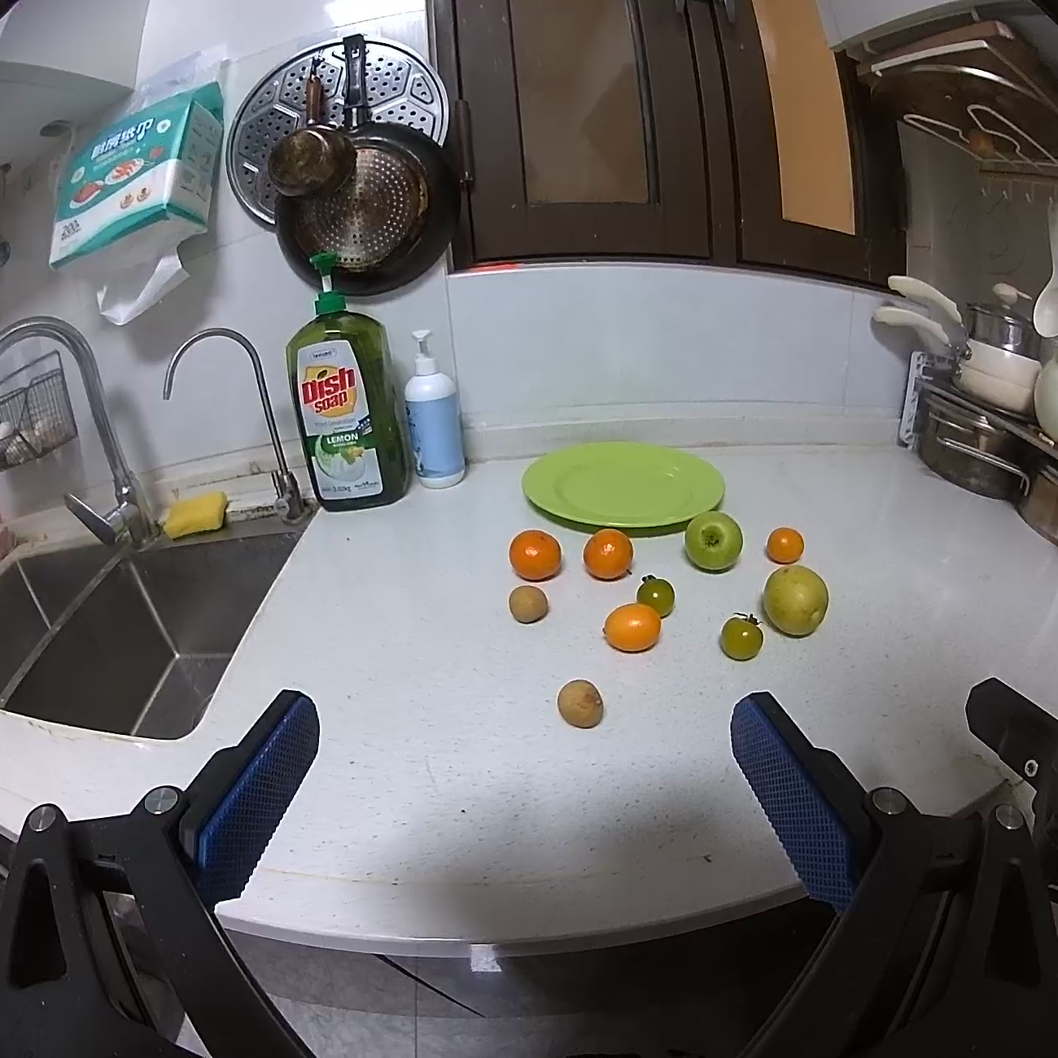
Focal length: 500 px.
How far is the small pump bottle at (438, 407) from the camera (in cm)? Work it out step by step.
Real size ≈ 6.0 cm
Edge pixels: (407, 412), (459, 405)
Size in pixels = √((459 - 407)² + (412 - 405)²) = 52 px
Depth = focal length · real size / size in pixels = 500 · 6.0 / 52 = 57.7 cm
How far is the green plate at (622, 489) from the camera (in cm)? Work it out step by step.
Real size ≈ 21.8 cm
Edge pixels: (522, 478), (724, 497)
Size in pixels = √((724 - 522)² + (497 - 478)²) = 203 px
Depth = focal length · real size / size in pixels = 500 · 21.8 / 203 = 53.7 cm
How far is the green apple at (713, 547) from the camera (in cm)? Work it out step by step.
Real size ≈ 5.0 cm
Edge pixels: (713, 511), (713, 572)
Size in pixels = 572 - 511 = 61 px
Depth = focal length · real size / size in pixels = 500 · 5.0 / 61 = 41.0 cm
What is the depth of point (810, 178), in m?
0.522
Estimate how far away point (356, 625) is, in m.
0.379
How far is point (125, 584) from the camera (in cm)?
55.6
